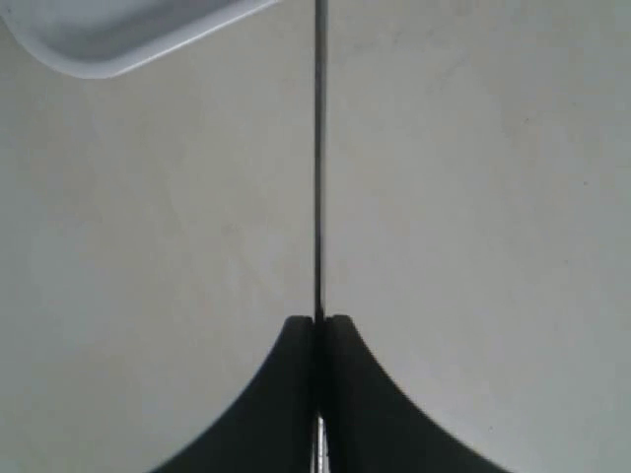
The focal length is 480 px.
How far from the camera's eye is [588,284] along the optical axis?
27.0 centimetres

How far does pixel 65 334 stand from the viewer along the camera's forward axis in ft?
0.710

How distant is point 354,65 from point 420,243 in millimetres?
93

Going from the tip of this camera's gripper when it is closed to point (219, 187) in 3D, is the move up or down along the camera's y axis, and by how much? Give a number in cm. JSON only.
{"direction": "up", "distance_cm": 4.8}

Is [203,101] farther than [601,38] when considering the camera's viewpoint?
No

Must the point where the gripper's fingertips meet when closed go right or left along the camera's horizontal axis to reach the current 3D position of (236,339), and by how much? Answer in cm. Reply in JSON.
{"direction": "left", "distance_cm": 3.9}

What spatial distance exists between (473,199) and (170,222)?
0.487ft

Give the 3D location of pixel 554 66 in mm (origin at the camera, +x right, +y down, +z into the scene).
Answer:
(120, -76, 244)

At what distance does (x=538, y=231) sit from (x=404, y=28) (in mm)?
126

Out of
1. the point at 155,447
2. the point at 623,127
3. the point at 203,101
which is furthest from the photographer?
the point at 623,127

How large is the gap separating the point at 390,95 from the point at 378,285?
0.093 meters

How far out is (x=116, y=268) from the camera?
21.6 cm

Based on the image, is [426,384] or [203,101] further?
[426,384]

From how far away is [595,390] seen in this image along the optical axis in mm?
283

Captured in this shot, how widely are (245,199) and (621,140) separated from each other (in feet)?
0.656

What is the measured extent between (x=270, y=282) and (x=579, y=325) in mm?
176

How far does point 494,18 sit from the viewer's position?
234 millimetres

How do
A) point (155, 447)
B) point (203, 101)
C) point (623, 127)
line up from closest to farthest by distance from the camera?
point (203, 101)
point (155, 447)
point (623, 127)

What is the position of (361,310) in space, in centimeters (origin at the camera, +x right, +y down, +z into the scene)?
(2.4, 4.6, 24.4)

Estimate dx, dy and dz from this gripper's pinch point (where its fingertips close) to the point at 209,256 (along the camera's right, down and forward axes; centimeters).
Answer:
(-5.0, -1.6, 10.4)

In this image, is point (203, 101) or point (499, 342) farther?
point (499, 342)

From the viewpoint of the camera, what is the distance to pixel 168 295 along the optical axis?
22.3cm

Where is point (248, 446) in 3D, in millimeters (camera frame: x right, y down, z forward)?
(-9, 31, 66)

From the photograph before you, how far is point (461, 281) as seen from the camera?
253mm

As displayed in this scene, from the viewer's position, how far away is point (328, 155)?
0.228 m

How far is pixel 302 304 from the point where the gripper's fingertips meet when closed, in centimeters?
11.7

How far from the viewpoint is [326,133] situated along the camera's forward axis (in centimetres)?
22.6
